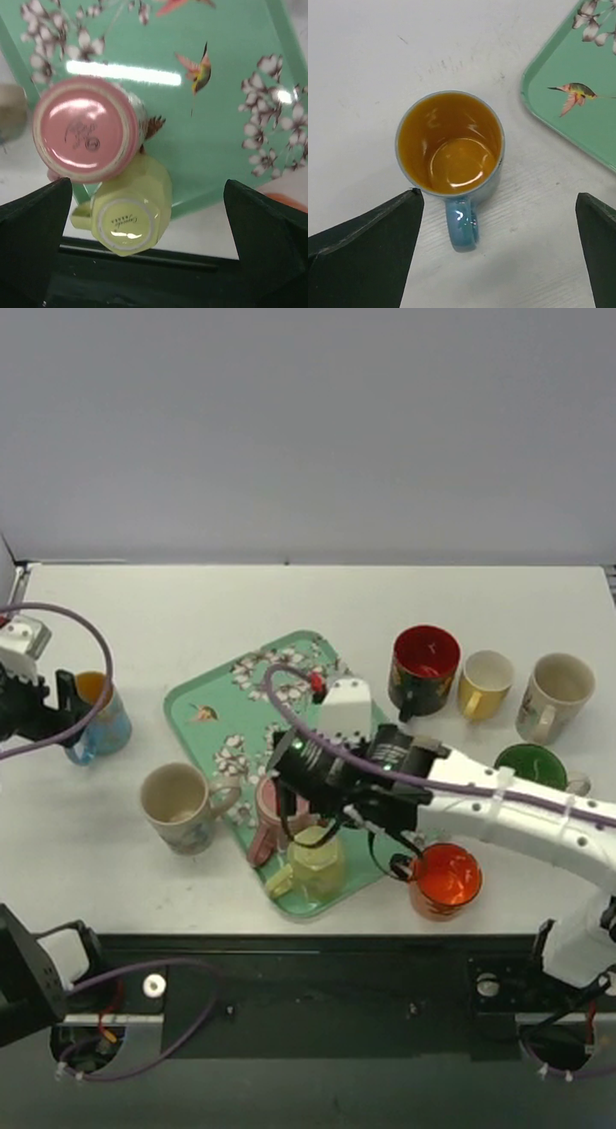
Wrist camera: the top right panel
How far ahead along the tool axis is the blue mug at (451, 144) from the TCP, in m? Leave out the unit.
0.148
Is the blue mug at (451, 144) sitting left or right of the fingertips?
left
